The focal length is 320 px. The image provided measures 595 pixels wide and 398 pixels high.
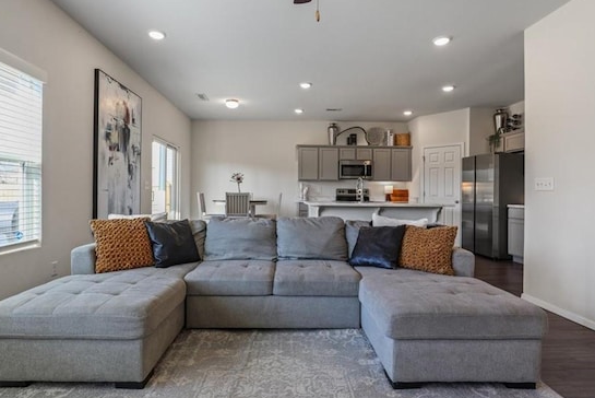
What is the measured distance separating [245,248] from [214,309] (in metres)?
0.69

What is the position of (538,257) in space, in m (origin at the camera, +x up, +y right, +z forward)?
(-0.56, 2.32, 3.28)

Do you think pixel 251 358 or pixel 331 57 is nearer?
pixel 251 358

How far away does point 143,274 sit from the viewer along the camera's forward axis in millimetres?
2366

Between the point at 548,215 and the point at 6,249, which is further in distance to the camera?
the point at 548,215

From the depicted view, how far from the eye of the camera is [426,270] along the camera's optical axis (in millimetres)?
2662

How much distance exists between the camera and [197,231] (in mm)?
3127

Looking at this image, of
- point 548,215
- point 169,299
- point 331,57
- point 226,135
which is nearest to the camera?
point 169,299

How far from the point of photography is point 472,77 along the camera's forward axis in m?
4.61

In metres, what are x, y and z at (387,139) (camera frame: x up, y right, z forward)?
(1.32, 1.95, 7.22)

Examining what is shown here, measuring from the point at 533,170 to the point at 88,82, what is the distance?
4.54 meters

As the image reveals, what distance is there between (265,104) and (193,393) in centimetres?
509

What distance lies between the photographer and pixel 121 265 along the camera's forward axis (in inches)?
98.5

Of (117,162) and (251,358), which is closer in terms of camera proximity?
(251,358)

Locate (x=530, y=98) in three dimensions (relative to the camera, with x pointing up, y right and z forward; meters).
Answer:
(1.00, 2.31, 3.34)

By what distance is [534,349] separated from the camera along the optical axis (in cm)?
184

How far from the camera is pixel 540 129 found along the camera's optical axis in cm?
322

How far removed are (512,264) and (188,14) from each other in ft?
18.3

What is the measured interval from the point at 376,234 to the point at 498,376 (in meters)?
1.32

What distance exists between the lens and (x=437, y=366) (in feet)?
5.94

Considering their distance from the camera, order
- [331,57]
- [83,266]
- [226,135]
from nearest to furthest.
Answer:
1. [83,266]
2. [331,57]
3. [226,135]

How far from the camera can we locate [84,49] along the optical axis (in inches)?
122

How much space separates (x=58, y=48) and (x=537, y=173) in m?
4.59
